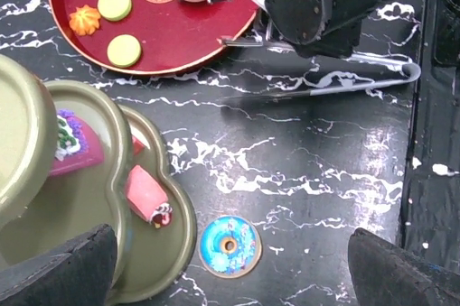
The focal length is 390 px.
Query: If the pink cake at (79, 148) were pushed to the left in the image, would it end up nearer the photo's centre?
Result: no
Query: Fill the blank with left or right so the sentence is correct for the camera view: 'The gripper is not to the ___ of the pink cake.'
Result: left
